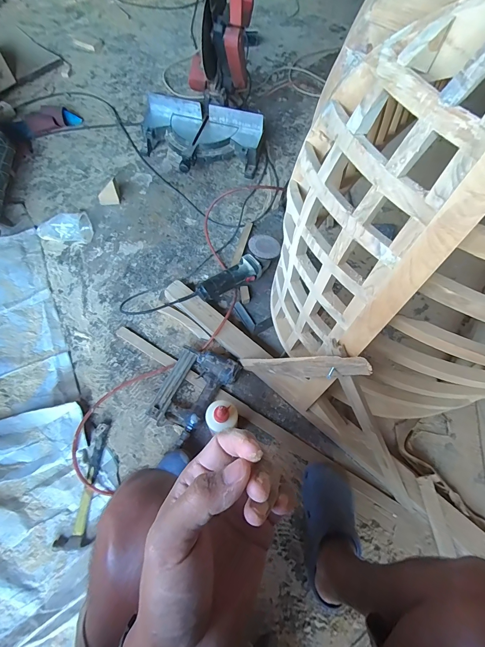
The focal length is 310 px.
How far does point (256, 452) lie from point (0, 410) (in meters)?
0.865

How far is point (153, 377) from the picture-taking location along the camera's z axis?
2.726 ft

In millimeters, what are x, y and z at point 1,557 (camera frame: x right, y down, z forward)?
(-504, 490, 657)

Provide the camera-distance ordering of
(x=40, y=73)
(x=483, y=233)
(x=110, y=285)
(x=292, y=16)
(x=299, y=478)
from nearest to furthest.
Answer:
1. (x=483, y=233)
2. (x=299, y=478)
3. (x=110, y=285)
4. (x=40, y=73)
5. (x=292, y=16)

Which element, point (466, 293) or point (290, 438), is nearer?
point (466, 293)

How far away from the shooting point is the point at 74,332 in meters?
0.877

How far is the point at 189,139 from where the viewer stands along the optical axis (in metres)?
1.136

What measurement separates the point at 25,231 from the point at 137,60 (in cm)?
102.0

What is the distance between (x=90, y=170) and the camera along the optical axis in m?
1.139

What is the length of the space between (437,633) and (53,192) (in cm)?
137.7

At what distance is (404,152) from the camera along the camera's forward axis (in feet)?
1.143

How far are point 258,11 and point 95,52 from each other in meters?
0.877

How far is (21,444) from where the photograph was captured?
2.429 ft

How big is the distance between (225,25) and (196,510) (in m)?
1.312

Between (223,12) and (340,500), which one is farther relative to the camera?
(223,12)

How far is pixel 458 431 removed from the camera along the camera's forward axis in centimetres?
79.9

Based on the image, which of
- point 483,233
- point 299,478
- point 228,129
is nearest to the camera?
point 483,233

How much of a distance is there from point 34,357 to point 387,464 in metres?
0.894

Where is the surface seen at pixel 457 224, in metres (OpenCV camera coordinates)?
(0.203, -0.094, 0.297)

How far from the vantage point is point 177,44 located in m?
1.492

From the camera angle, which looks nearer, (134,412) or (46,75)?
(134,412)

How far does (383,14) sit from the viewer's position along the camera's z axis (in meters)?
0.407

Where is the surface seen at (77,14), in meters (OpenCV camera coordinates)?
(-0.801, -1.499, 1.521)
